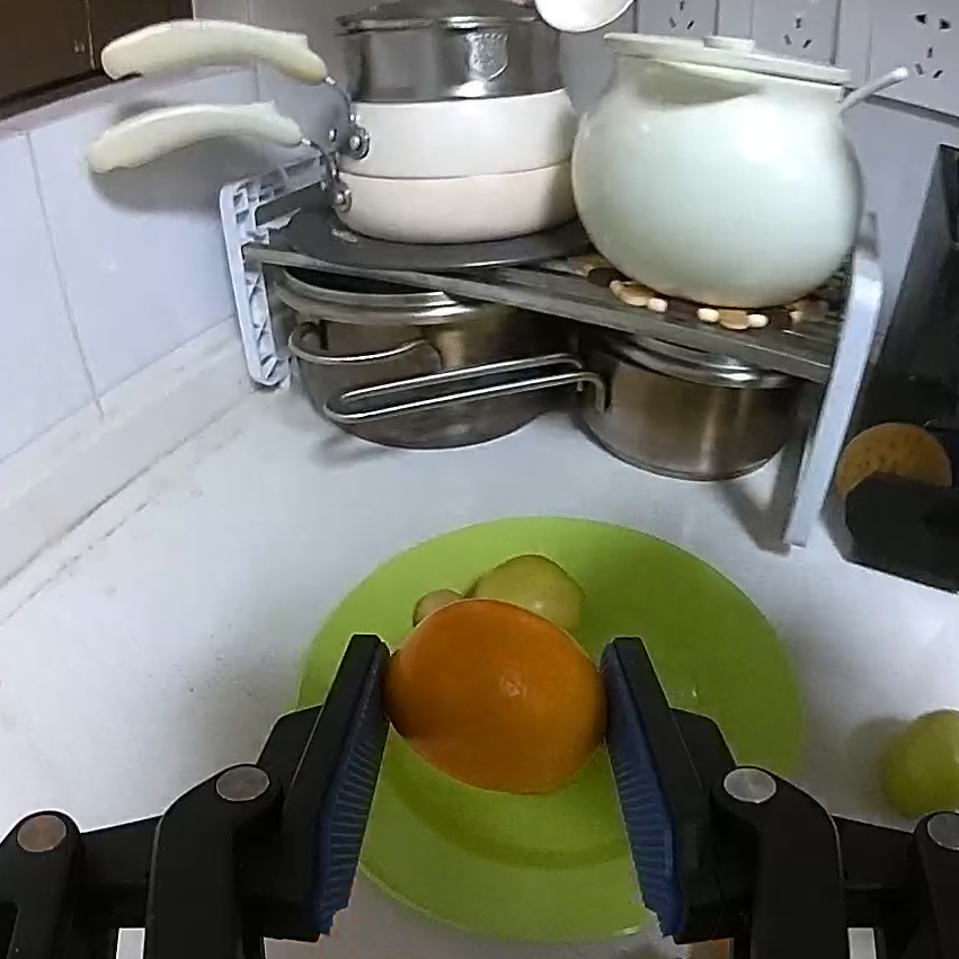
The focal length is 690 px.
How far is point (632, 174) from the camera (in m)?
0.289
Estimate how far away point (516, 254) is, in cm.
37.0
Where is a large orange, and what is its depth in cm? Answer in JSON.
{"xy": [493, 692], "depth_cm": 9.9}
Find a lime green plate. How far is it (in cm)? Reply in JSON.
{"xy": [505, 866], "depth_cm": 23.0}
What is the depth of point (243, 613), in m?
0.342
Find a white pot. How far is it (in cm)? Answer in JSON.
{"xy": [718, 184], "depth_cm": 27.2}
